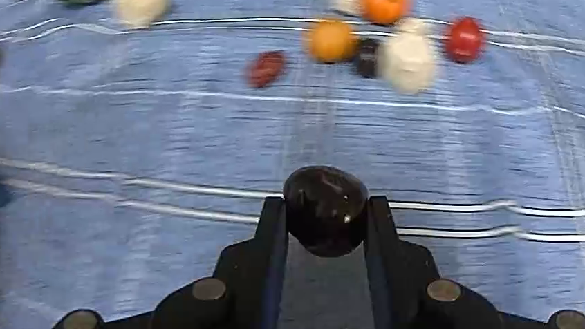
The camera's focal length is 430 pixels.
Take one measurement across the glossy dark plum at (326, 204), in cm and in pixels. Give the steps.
Physical size ≈ 2.5 cm
Endpoints: (326, 166), (326, 256)
Size in pixels = 256 - 166 = 90 px
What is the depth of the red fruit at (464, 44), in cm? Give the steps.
Physical size ≈ 3.1 cm
Endpoints: (464, 16), (464, 63)
Size in pixels = 63 - 16 = 47 px
Depth = focal length × physical size / size in pixels = 430 × 3.1 / 47 = 28.4 cm
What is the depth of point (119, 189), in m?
0.22
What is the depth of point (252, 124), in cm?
24.9
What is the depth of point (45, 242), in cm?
19.1
